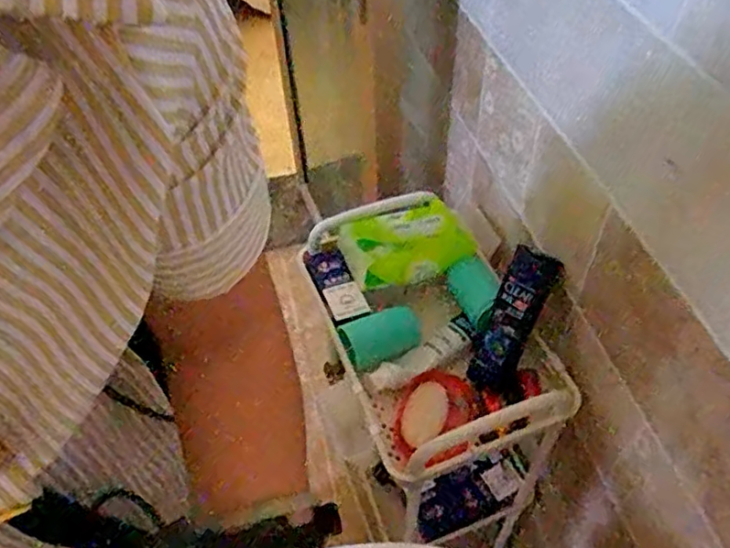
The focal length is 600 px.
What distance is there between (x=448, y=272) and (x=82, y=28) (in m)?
0.62

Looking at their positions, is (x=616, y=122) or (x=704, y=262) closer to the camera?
(x=704, y=262)

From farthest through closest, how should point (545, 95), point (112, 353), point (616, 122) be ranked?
point (545, 95) → point (616, 122) → point (112, 353)

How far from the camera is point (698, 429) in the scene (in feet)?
1.69

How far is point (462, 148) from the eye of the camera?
0.93 m

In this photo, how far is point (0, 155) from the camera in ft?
0.63

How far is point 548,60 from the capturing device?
23.72 inches

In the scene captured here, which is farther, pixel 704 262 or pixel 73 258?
pixel 704 262

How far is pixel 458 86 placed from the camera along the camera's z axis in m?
0.89

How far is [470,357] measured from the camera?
0.74 meters

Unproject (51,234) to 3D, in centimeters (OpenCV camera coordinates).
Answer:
(-12.1, -1.5, 24.1)

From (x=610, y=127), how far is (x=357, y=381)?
392 mm

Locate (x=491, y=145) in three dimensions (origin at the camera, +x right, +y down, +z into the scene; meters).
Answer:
(0.176, -0.178, 0.831)

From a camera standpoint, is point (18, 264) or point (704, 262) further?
point (704, 262)

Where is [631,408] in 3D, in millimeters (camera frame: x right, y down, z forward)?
(275, 138, 601)

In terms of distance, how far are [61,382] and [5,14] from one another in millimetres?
168

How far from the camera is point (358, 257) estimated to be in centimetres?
80.8

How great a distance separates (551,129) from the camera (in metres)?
0.65

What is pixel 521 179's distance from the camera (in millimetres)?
762

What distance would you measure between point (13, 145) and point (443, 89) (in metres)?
0.81

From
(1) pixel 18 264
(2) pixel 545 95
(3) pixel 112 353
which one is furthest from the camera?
(2) pixel 545 95

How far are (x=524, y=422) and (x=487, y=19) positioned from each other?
482mm

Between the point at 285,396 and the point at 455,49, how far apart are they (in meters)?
0.63
